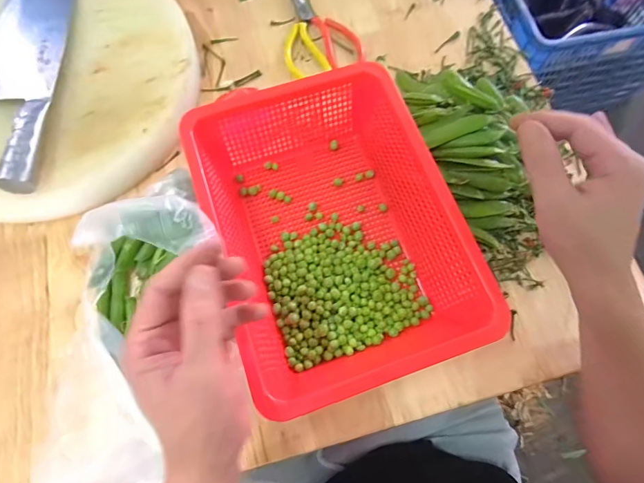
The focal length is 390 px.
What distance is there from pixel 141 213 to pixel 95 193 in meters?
0.12

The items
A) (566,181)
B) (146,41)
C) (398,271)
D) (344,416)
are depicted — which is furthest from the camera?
(146,41)

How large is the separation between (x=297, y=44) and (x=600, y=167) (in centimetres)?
39.9

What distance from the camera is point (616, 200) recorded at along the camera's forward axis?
26.9 centimetres

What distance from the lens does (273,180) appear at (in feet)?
1.48

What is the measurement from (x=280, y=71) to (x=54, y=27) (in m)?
0.28

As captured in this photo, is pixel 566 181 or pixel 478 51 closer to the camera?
pixel 566 181

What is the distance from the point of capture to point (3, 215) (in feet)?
1.35

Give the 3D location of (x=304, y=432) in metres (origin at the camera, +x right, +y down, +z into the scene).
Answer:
(-0.017, 0.181, 0.365)

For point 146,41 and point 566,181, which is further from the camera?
point 146,41

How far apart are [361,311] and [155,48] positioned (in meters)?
0.40

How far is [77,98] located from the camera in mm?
433

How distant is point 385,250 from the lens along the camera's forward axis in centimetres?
41.9

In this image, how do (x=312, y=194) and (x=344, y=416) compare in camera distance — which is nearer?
(x=344, y=416)

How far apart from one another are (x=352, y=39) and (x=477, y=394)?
0.46 m

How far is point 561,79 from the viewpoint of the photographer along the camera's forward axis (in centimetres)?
123.8

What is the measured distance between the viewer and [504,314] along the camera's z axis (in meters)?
0.32

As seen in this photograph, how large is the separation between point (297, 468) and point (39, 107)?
530 mm

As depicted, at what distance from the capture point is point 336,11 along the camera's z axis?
0.55 meters

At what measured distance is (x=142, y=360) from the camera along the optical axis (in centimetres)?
23.2

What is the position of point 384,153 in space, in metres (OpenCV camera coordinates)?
(0.069, -0.098, 0.430)

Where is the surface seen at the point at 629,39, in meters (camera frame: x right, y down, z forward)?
(0.906, -0.597, 1.154)

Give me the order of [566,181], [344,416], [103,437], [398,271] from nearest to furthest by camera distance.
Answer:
[566,181] → [103,437] → [344,416] → [398,271]
